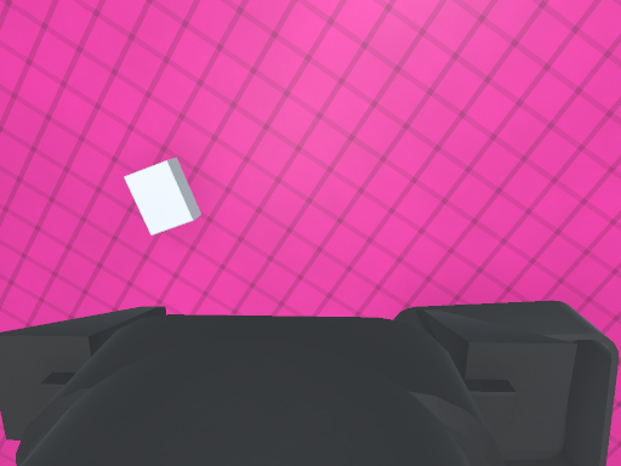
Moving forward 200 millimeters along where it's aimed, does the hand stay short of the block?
No.
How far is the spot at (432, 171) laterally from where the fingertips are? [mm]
Right 67 millimeters.
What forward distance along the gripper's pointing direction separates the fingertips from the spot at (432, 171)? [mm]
Approx. 84 millimeters.
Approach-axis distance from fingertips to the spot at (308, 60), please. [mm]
Approx. 86 millimeters.
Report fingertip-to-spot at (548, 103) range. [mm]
Approx. 163 millimeters.
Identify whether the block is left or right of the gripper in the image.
Left.
